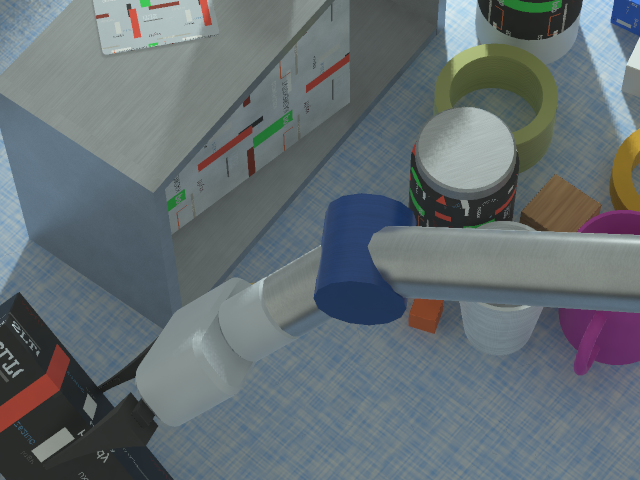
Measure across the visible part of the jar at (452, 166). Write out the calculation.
Physical size ≈ 8.1 cm
Edge pixels: (410, 165), (518, 169)
Size in pixels = sqrt((518 - 410)^2 + (169 - 165)^2) = 108 px
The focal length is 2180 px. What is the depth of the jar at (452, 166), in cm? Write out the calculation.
Depth = focal length * physical size / size in pixels = 2180 * 8.1 / 108 = 163.5 cm
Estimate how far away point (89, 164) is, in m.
1.556
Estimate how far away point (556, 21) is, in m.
1.784
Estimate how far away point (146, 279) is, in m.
1.659
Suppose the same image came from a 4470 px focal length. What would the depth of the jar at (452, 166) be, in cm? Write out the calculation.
Depth = focal length * physical size / size in pixels = 4470 * 8.1 / 108 = 335.2 cm
